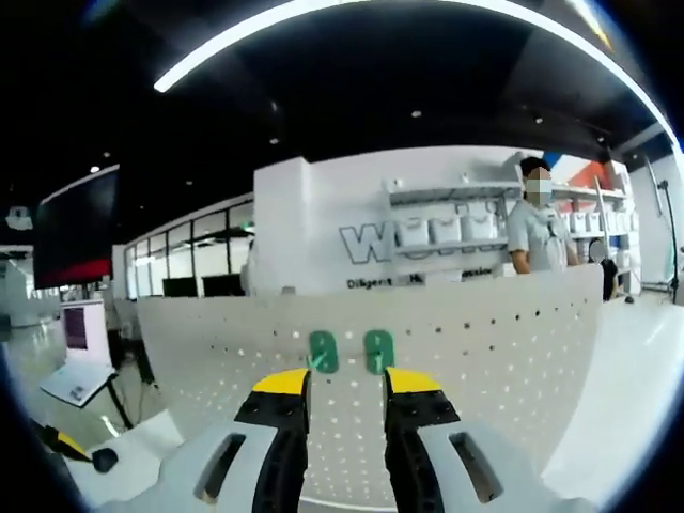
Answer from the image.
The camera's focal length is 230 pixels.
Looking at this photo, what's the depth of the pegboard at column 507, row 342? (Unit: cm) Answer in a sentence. In camera coordinates, the pegboard at column 507, row 342 has a depth of 16.0 cm.
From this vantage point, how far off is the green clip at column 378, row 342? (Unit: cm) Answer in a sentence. Along the camera's viewing axis, the green clip at column 378, row 342 is 18.8 cm out.
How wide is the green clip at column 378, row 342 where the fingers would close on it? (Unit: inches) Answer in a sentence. From the image, the width of the green clip at column 378, row 342 is estimated at 0.9 in.
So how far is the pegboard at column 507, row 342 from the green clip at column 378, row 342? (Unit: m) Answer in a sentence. The straight-line distance between the pegboard at column 507, row 342 and the green clip at column 378, row 342 is 0.122 m.
